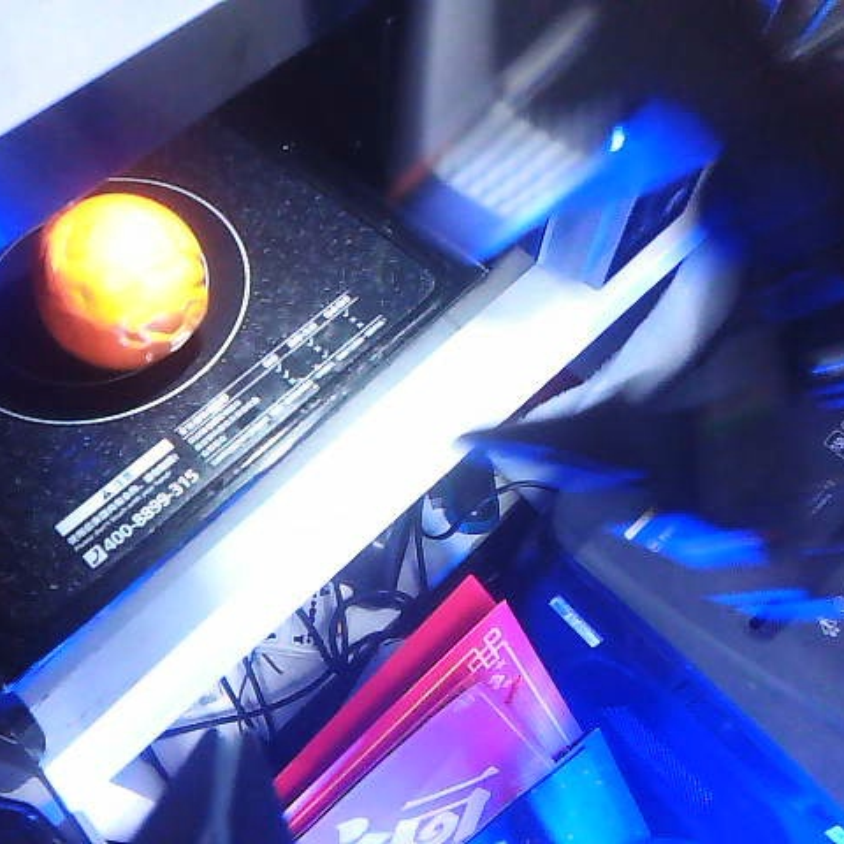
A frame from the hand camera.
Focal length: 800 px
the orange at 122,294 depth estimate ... 32.8 centimeters.
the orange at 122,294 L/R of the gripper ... Left.
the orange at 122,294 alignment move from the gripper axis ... Left 6.9 centimeters; down 3.3 centimeters.
